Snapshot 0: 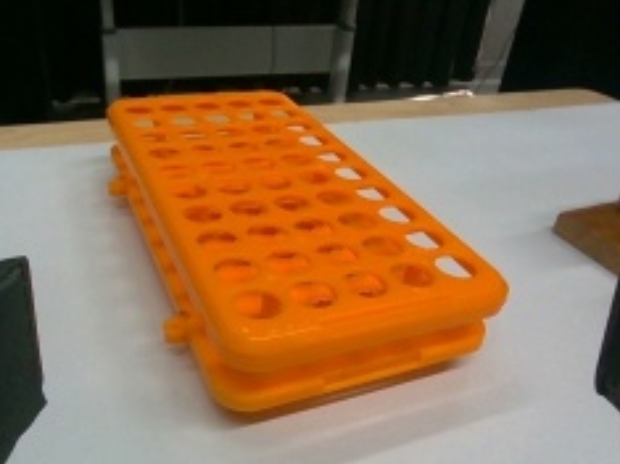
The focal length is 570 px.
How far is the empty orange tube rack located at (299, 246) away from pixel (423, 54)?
approx. 2527mm
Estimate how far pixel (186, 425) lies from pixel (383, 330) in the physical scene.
approx. 85mm
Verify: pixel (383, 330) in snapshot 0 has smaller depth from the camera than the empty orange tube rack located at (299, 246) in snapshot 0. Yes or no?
yes
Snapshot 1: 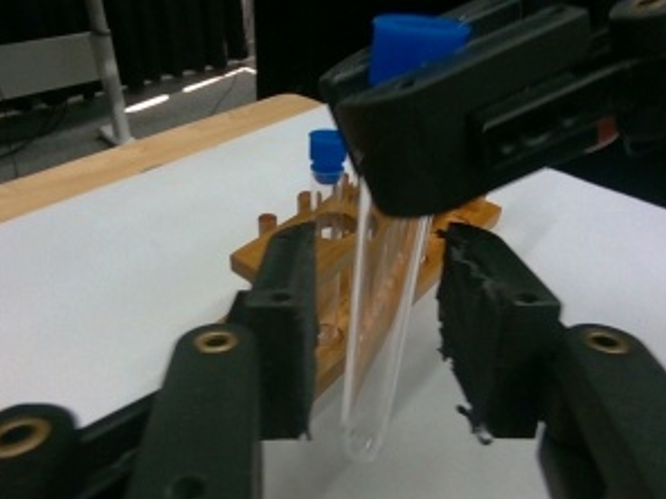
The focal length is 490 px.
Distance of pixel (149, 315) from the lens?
approx. 287mm
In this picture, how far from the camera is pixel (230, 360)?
approx. 69mm
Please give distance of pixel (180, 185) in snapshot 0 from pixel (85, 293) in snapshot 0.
approx. 71mm
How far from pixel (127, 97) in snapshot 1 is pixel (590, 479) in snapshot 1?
approx. 2388mm
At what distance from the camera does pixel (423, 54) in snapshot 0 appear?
approx. 2597mm
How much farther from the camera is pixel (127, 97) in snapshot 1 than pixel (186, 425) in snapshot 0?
1930mm
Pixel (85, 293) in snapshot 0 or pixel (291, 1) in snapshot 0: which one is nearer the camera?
pixel (85, 293) in snapshot 0
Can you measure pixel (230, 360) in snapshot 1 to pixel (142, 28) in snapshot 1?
approx. 2391mm
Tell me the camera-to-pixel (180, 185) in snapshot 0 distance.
approx. 279mm
